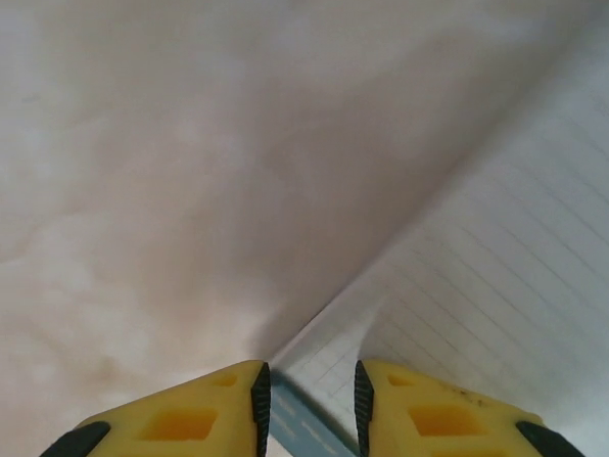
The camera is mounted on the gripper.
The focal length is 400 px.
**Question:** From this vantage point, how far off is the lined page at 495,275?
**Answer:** Approximately 9.1cm.

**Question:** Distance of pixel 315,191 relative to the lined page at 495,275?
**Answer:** Close to 4.6cm.

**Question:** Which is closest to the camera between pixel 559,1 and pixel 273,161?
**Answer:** Pixel 559,1 is in front.

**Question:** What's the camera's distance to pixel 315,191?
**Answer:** 9.8cm or so.

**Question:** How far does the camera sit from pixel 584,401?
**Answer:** Pixel 584,401 sits about 9.2cm away.

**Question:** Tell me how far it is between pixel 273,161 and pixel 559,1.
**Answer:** Just about 6.7cm.

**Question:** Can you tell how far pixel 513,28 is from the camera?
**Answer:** That's 7.9cm.

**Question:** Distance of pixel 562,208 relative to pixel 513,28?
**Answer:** The distance is about 3.8cm.

